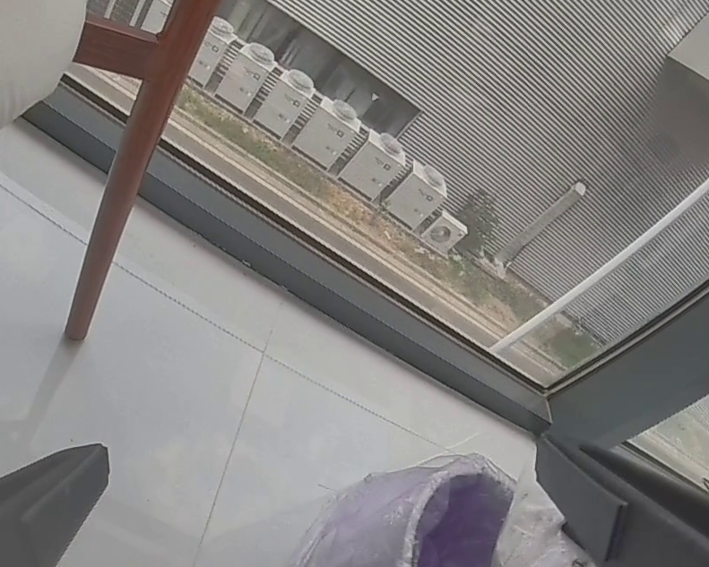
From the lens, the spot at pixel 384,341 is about 80.7 centimeters away.
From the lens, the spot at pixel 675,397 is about 74.2 centimeters away.
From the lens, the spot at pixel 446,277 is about 81.8 centimeters away.
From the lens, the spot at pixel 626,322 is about 85.1 centimeters away.
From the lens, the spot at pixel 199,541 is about 46.7 centimeters away.
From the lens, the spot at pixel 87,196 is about 60.3 centimeters away.
